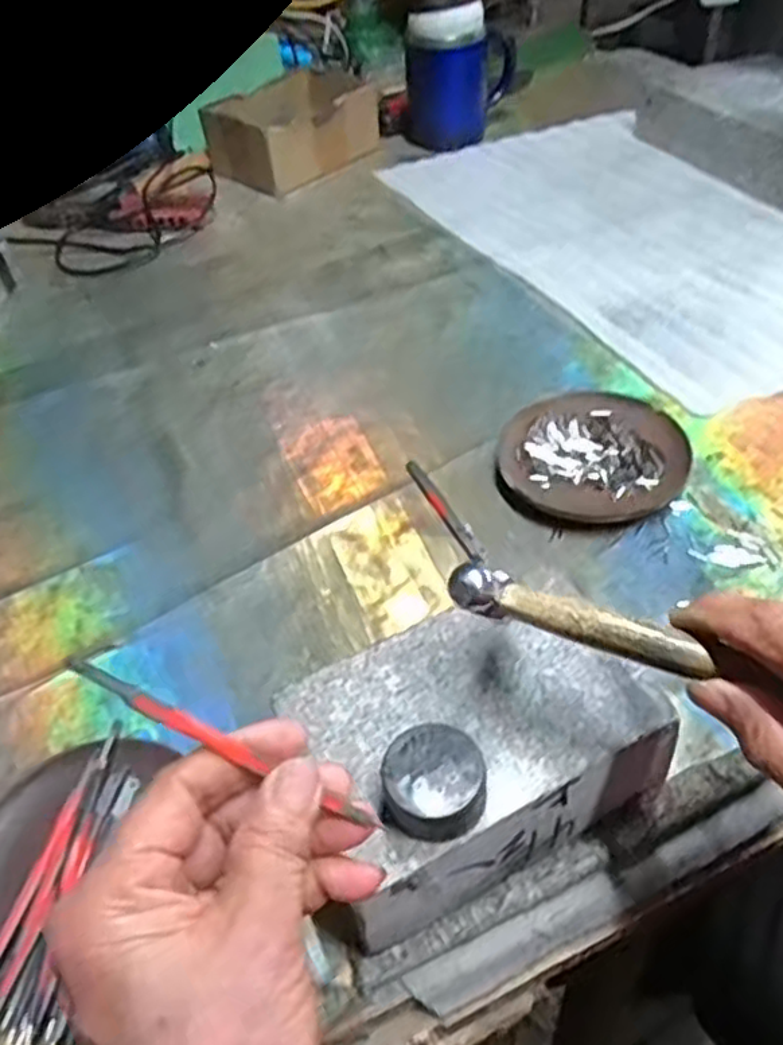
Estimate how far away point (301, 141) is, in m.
0.852
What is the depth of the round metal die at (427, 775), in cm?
29.9
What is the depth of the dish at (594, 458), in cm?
51.0
